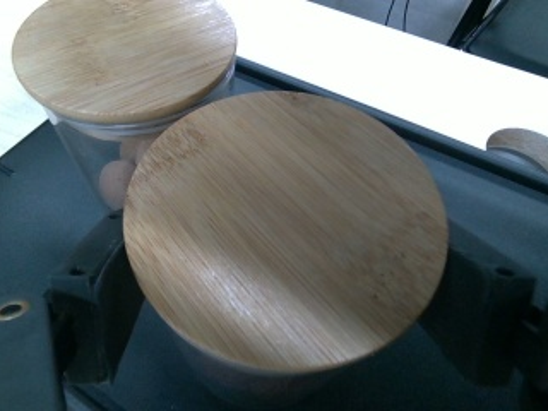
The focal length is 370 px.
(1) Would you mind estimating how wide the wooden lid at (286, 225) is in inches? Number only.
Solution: 2.1
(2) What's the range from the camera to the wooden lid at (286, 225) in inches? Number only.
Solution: 2.4
